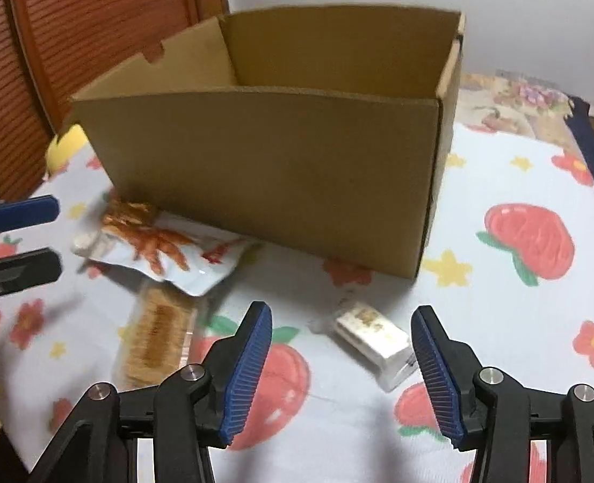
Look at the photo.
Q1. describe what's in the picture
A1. An open brown cardboard box and a few small wrapped items sit on a white tablecloth printed with red fruit and yellow stars, with black gripper fingers with blue pads in the foreground.

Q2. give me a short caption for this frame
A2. Open gripper facing small wrapped items beside a cardboard box on a fruit-print tablecloth.

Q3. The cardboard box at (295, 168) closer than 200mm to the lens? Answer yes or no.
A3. Yes.

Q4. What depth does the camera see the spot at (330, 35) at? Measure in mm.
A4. 314

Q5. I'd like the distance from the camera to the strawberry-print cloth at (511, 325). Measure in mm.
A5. 163

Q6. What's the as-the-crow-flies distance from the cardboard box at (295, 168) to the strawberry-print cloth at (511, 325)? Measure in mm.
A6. 155

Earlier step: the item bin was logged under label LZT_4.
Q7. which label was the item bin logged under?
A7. It was logged under LZT_4.

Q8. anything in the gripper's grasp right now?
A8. No, the jaws are open and nothing is held between them.

